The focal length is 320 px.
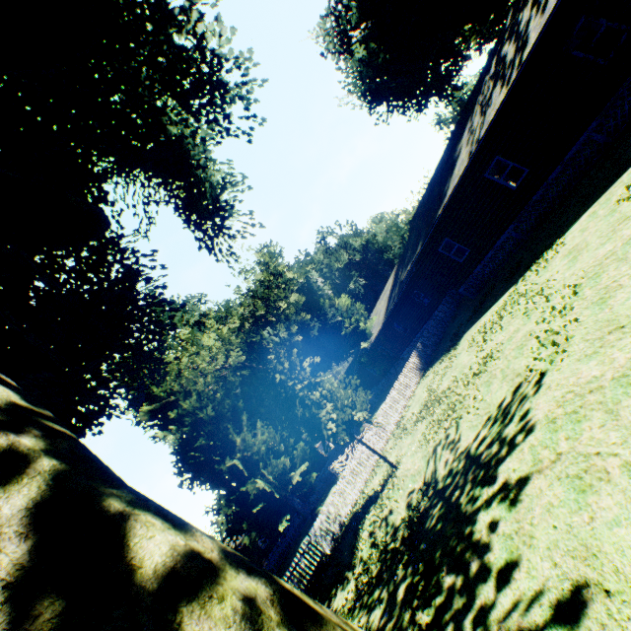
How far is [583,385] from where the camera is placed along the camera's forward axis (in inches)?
207

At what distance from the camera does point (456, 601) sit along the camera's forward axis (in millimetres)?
4969

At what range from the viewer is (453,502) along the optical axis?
23.6 ft

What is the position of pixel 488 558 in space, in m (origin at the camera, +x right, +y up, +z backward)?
(2.68, -3.77, -4.89)

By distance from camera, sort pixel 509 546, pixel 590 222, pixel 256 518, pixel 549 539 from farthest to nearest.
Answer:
1. pixel 256 518
2. pixel 590 222
3. pixel 509 546
4. pixel 549 539

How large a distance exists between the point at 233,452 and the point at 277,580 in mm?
30771

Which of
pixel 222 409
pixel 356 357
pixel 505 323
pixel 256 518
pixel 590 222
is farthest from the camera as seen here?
pixel 356 357

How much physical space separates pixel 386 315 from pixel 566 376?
24656 mm

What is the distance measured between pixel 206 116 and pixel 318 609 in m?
17.9

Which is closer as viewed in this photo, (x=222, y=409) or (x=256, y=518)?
(x=256, y=518)

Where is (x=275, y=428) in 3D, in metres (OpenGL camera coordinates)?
(-5.33, -15.07, -42.12)

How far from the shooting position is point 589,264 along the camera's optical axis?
307 inches

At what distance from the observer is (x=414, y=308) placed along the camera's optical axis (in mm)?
29406

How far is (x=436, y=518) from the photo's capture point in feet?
24.8

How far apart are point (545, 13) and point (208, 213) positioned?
1519cm

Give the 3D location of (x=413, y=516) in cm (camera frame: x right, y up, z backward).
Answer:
(280, -573, -902)

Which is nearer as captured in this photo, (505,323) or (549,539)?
(549,539)

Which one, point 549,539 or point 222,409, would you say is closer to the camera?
point 549,539

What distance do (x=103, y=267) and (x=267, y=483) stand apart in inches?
803

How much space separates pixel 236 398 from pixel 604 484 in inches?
1415

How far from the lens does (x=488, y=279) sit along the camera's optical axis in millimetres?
19875

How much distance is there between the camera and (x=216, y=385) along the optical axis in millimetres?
30906

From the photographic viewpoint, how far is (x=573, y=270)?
848cm
